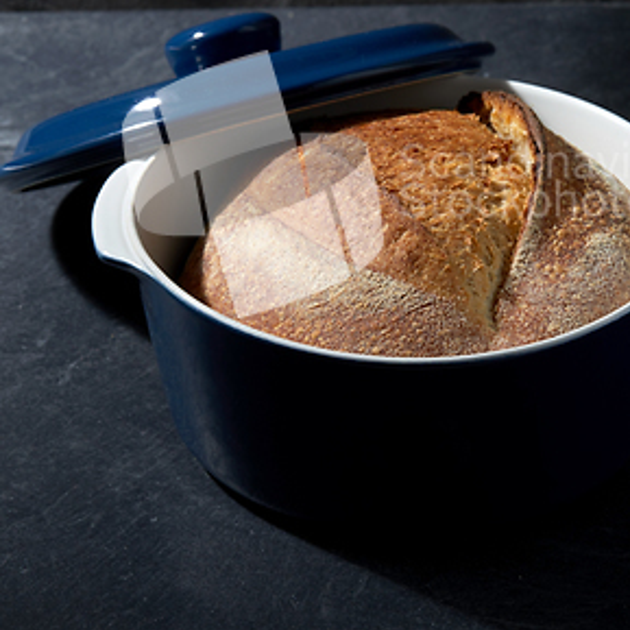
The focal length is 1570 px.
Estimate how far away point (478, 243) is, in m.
0.71
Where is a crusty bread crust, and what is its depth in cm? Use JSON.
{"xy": [428, 236], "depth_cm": 70.7}
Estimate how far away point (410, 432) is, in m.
0.66
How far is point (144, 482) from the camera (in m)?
0.77
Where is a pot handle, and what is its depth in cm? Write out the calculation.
Position in the image: (114, 219)
Edge pixels: (114, 264), (116, 168)
Span in pixels = sqrt((116 - 114)**2 + (264 - 168)**2) = 96 px
Physical span ~ 4.4 cm
Distance = focal length * physical span / span in pixels = 1570 * 4.4 / 96 = 72.0 cm
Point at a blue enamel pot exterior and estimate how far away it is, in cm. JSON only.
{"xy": [426, 404], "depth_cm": 64.4}
